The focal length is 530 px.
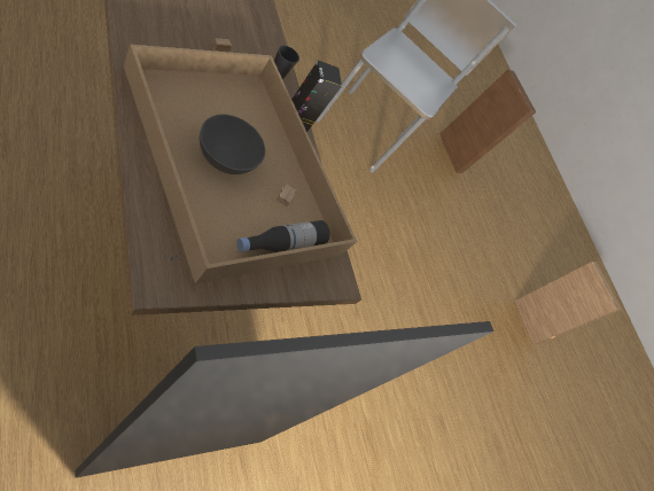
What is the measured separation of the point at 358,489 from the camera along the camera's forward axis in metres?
1.896

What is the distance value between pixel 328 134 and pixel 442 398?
1.355m

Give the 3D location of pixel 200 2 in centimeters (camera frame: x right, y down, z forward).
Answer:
(-38.0, -72.6, 154.8)

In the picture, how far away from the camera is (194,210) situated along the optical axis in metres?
1.194

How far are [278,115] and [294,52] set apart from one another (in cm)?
20.5

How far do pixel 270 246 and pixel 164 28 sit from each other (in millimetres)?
713

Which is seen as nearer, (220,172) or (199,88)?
(220,172)

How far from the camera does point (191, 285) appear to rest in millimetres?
1108

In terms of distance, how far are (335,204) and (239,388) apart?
1.864ft

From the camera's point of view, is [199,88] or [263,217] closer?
[263,217]

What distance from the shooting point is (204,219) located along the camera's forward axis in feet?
3.926

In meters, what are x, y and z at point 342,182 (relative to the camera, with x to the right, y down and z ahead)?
(0.074, -0.304, 2.585)

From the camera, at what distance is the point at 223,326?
1.917 metres

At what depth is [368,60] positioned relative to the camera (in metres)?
2.367

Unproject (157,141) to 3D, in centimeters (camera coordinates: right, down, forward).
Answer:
(-38.1, -23.3, 117.6)

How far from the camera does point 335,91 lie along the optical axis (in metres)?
1.383

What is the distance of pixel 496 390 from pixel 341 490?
36.68 inches

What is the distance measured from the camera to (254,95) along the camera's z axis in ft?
4.821

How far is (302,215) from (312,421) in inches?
35.57

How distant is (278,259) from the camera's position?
118.8 cm
